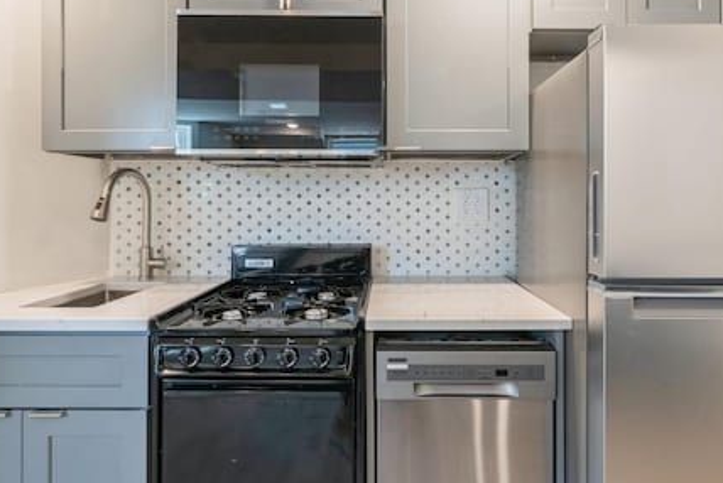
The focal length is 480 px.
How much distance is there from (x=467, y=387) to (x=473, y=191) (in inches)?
36.8

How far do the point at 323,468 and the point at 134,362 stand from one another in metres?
0.59

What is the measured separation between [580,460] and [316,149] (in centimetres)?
119

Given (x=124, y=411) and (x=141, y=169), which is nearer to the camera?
(x=124, y=411)

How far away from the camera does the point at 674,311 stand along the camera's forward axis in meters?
1.14

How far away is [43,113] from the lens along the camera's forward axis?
1731mm

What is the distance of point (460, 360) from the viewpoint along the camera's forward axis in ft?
4.41

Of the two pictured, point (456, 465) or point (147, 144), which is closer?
point (456, 465)

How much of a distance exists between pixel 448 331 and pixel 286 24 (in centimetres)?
113

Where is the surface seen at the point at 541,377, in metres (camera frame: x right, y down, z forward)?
(0.50, 0.37, 1.34)

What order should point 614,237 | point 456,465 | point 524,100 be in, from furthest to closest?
1. point 524,100
2. point 456,465
3. point 614,237

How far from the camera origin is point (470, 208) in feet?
6.69

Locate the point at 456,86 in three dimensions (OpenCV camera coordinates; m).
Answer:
(0.34, -0.55, 1.65)

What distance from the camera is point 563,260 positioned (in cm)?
141

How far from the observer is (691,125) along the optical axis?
3.55ft

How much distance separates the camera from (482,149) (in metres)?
1.67

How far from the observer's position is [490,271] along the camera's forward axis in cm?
206

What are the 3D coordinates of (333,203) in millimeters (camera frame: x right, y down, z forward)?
(-116, -170, 2061)

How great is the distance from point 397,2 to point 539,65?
0.70 meters

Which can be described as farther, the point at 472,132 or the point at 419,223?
the point at 419,223

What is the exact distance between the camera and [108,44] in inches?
66.5

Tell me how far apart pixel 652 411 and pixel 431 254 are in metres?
1.06

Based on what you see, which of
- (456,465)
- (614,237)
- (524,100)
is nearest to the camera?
(614,237)
